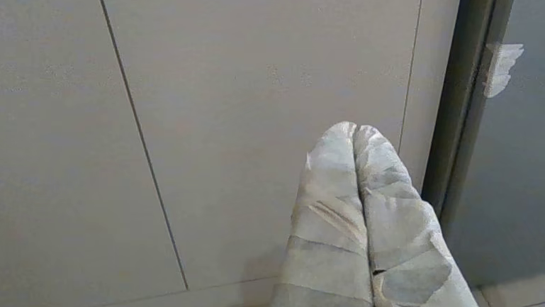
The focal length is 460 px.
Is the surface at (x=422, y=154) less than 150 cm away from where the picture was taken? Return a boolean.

True

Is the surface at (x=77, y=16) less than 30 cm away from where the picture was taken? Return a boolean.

False

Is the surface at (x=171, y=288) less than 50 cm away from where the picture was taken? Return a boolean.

False

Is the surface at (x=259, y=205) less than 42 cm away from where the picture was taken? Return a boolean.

False

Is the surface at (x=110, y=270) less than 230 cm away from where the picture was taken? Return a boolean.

True

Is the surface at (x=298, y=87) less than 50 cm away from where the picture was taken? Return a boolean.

False

